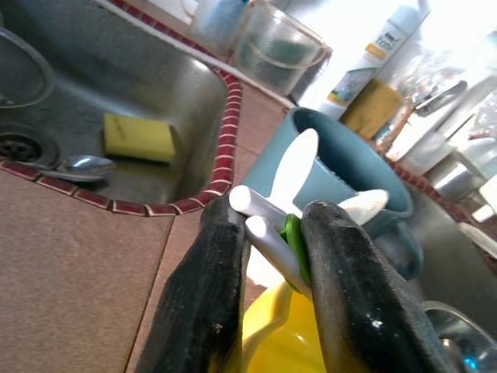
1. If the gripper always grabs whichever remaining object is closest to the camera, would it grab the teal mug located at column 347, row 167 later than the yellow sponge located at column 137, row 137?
no
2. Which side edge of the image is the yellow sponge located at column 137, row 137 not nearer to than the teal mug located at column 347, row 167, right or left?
right
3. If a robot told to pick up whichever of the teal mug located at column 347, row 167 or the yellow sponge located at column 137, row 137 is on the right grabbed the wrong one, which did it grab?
the yellow sponge
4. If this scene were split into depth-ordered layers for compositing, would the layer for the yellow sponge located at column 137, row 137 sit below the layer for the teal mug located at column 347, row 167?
yes
